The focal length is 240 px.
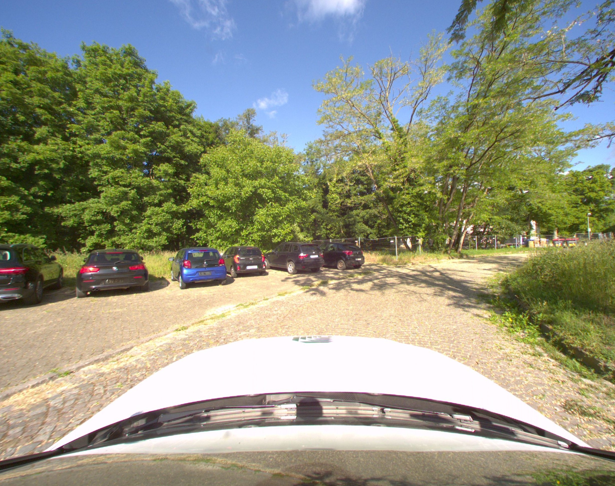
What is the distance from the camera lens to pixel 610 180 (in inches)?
2574

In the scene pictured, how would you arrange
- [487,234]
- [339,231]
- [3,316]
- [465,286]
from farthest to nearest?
[339,231] > [487,234] > [465,286] > [3,316]

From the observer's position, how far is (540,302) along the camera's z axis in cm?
456

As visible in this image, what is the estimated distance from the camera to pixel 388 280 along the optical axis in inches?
390

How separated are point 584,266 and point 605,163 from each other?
105 metres

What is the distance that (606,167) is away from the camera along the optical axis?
6912 cm

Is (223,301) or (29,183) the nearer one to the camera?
(223,301)

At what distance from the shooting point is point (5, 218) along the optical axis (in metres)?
14.2

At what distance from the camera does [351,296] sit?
717cm

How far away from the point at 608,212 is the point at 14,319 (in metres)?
95.5

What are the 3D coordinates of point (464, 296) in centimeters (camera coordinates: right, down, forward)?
(456, 152, 698)

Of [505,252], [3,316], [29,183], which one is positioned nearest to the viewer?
[3,316]

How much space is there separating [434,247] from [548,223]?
1292 inches

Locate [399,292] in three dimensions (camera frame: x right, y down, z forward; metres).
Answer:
(2.87, 1.52, 7.56)

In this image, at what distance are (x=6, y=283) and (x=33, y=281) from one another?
0.42 meters

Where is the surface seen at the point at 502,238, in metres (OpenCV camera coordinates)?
(22.02, -0.49, 27.30)

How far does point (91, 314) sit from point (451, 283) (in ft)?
35.7

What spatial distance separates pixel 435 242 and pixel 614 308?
59.3 feet

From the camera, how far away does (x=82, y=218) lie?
1665 cm

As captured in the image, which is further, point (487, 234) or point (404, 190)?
point (487, 234)

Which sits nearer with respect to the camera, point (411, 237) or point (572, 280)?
point (572, 280)

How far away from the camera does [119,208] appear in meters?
17.4

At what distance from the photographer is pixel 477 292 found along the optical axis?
7.53 meters
